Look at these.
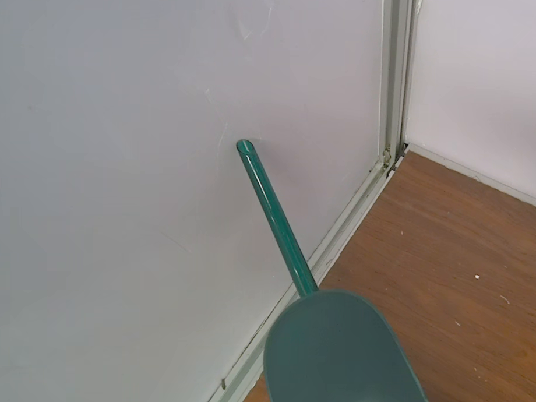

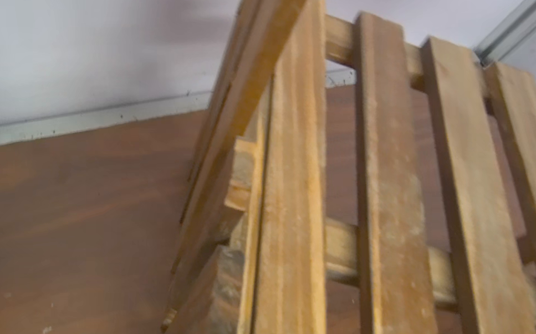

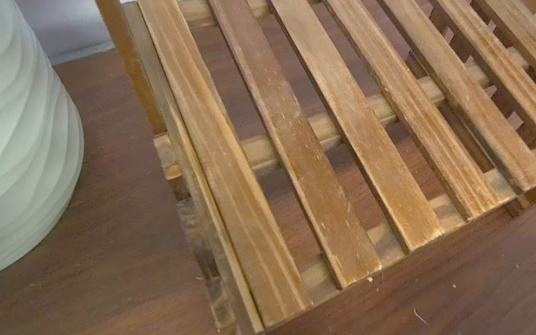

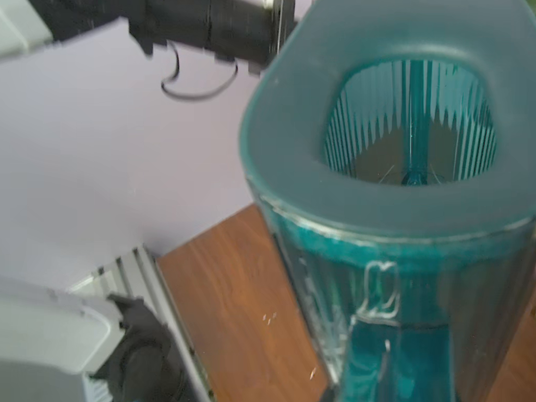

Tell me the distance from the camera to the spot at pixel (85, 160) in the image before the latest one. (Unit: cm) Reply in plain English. The estimated depth of the spot at pixel (85, 160) in the image before the latest one from the camera is 39.1 centimeters.
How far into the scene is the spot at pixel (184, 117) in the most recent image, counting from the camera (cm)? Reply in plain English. The scene depth at the spot at pixel (184, 117) in the most recent image is 71.4 centimeters.
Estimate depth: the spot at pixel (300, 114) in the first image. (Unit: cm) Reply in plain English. The picture puts the spot at pixel (300, 114) in the first image at a depth of 38.8 centimeters.
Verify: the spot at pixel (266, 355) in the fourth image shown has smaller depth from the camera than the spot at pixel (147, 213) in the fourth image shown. yes
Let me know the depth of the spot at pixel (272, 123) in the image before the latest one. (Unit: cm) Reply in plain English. The picture puts the spot at pixel (272, 123) in the image before the latest one at a depth of 22.2 centimeters.
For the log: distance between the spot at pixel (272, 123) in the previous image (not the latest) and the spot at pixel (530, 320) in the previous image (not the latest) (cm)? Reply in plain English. The 3D distance between the spot at pixel (272, 123) in the previous image (not the latest) and the spot at pixel (530, 320) in the previous image (not the latest) comes to 31.3 centimeters.
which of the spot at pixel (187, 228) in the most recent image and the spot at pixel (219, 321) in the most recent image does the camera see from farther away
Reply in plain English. Between the spot at pixel (219, 321) in the most recent image and the spot at pixel (187, 228) in the most recent image, the one that lies farther from the camera is the spot at pixel (187, 228) in the most recent image.
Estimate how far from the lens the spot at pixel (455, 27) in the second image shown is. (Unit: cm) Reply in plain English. The spot at pixel (455, 27) in the second image shown appears at a camera distance of 52.3 centimeters.
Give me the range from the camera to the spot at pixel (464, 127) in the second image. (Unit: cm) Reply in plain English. The distance from the camera to the spot at pixel (464, 127) in the second image is 17.6 centimeters.
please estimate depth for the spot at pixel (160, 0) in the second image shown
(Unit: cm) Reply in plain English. Along the camera's viewing axis, the spot at pixel (160, 0) in the second image shown is 26.5 centimeters out.
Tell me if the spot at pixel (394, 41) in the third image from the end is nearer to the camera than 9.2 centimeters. no
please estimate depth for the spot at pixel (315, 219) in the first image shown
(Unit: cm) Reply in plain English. The picture puts the spot at pixel (315, 219) in the first image shown at a depth of 48.2 centimeters.
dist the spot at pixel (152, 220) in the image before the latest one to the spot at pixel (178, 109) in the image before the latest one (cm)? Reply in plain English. The distance from the spot at pixel (152, 220) in the image before the latest one to the spot at pixel (178, 109) in the image before the latest one is 16.4 centimeters.
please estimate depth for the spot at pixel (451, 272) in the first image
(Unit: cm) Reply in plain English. From where the picture was taken, the spot at pixel (451, 272) in the first image is about 44.7 centimeters away.
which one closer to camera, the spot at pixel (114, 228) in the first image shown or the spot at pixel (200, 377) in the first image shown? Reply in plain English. Weighing the spot at pixel (114, 228) in the first image shown against the spot at pixel (200, 377) in the first image shown for camera distance, the nearer is the spot at pixel (114, 228) in the first image shown.
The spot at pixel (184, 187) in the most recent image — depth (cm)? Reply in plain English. In camera coordinates, the spot at pixel (184, 187) in the most recent image has a depth of 77.2 centimeters.
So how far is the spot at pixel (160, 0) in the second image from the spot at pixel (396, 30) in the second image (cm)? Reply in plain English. The segment joining the spot at pixel (160, 0) in the second image and the spot at pixel (396, 30) in the second image has a length of 15.9 centimeters.
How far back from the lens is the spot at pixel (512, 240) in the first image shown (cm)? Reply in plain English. The spot at pixel (512, 240) in the first image shown lies at roughly 45.8 centimeters from the camera.
